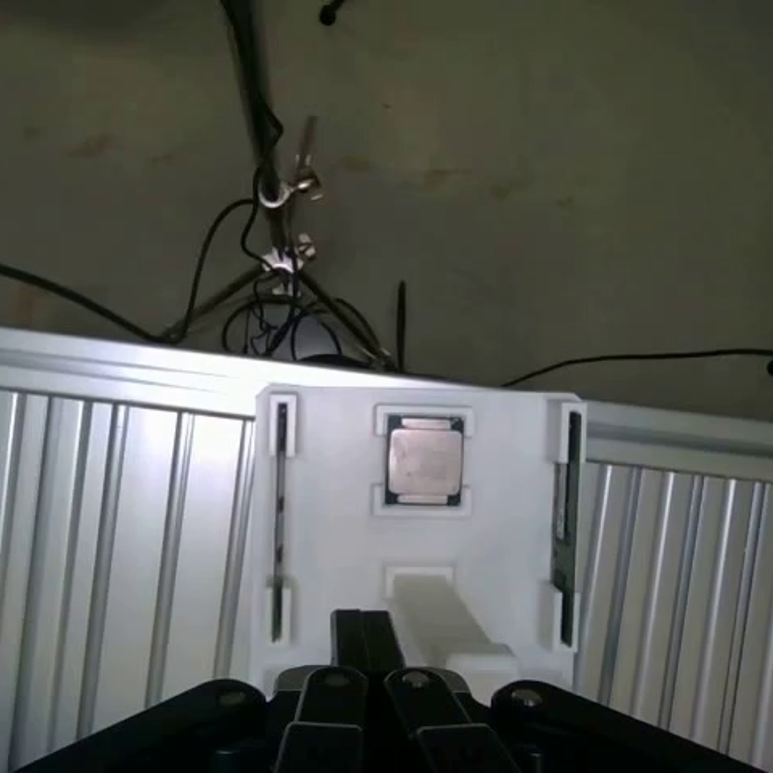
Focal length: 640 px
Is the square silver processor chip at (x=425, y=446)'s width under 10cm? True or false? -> true
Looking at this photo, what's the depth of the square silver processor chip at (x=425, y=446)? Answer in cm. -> 36.6
